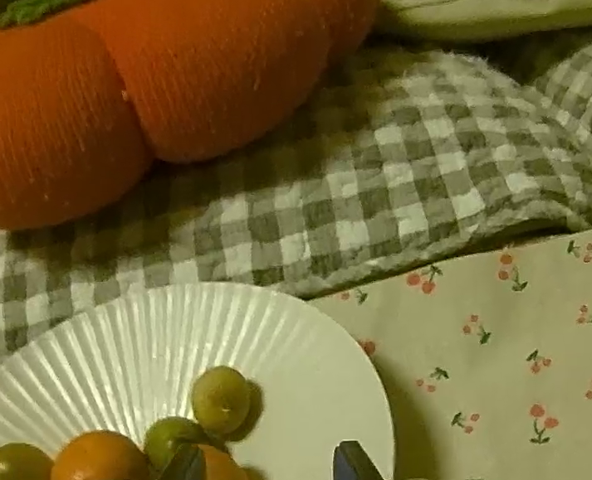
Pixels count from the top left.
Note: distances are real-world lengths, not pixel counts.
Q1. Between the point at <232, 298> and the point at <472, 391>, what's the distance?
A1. 11.5 centimeters

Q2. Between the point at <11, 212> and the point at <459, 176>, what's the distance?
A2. 24.3 centimeters

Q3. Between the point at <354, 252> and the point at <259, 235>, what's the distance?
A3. 5.3 centimeters

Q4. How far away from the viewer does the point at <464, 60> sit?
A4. 44.6 centimeters

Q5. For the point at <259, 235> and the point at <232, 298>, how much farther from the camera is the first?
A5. 4.6 centimeters

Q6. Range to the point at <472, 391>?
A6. 25.3 centimeters

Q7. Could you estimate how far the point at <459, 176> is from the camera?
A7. 31.7 centimeters

